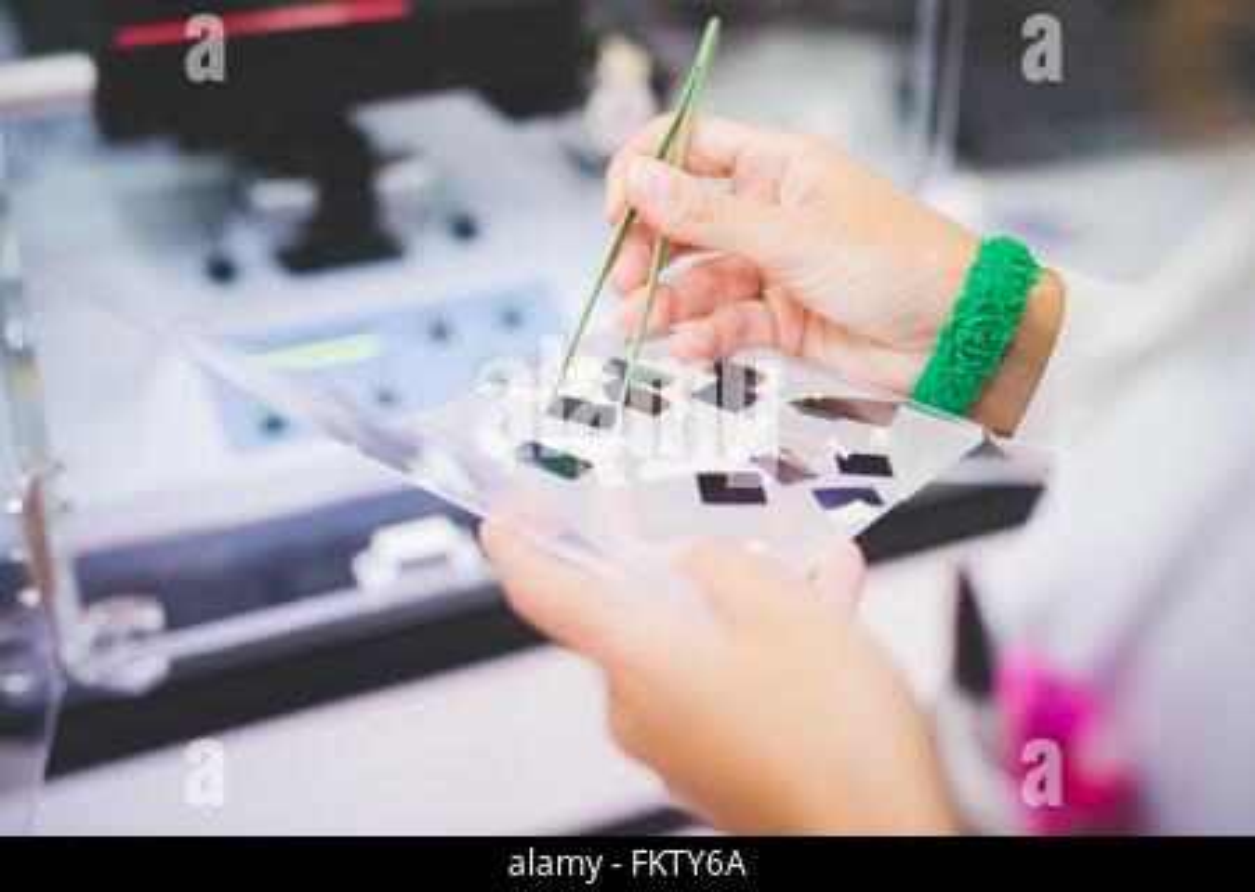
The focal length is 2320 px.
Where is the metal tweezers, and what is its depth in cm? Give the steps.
Position in the image: (626, 224)
Edge pixels: (553, 400), (718, 18)
Size in the image = sqrt((718 - 553)^2 + (400 - 18)^2) = 416 px
True size ≈ 11.9 cm
Distance from the camera = focal length * true size / size in the image = 2320 * 11.9 / 416 = 66.4 cm
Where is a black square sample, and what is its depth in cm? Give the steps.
Position in the image: (849, 408)
Edge pixels: (793, 405), (896, 413)
Size in the image = sqrt((896 - 793)^2 + (413 - 405)^2) = 103 px
True size ≈ 3.0 cm
Distance from the camera = focal length * true size / size in the image = 2320 * 3.0 / 103 = 67.6 cm
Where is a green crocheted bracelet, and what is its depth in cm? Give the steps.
Position in the image: (980, 327)
Edge pixels: (938, 408), (1019, 243)
Size in the image = sqrt((1019 - 938)^2 + (408 - 243)^2) = 184 px
True size ≈ 5.3 cm
Distance from the camera = focal length * true size / size in the image = 2320 * 5.3 / 184 = 66.8 cm
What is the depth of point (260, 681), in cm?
73.0
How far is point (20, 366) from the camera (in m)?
0.692
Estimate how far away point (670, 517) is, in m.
0.612
